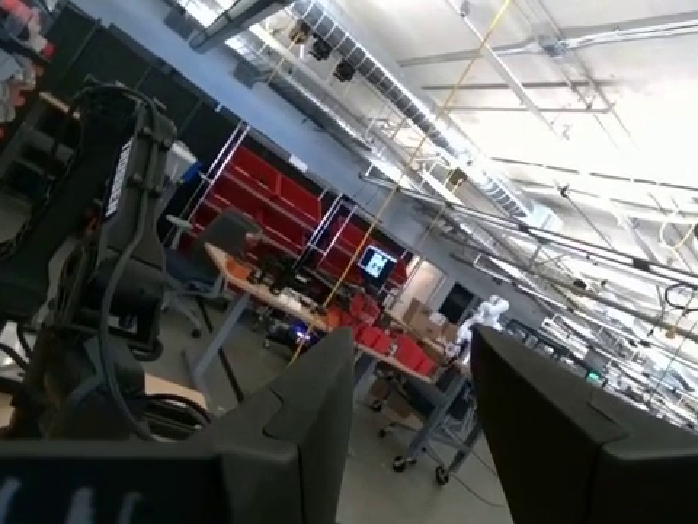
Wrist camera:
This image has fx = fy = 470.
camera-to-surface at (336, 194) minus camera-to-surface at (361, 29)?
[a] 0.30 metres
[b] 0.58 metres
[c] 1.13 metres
c
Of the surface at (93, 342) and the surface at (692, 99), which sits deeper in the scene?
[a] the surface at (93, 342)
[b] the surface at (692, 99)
b
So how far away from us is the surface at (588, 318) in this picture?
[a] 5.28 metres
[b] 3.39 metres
a
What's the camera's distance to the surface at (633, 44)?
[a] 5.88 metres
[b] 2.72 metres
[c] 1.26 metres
b
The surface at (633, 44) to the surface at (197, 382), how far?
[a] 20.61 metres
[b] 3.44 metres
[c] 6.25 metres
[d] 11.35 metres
b
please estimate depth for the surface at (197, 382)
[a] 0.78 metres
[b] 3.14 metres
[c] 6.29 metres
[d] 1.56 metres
b
